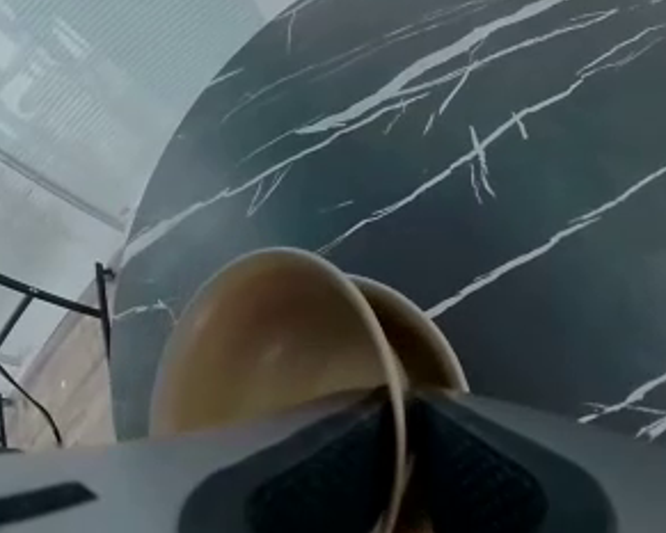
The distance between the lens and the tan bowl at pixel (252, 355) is 6.1 inches.
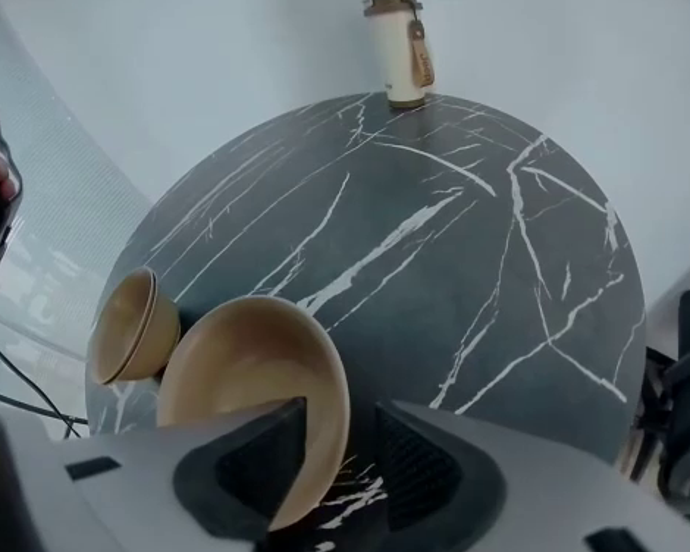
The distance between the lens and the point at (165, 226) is 13.4 inches.
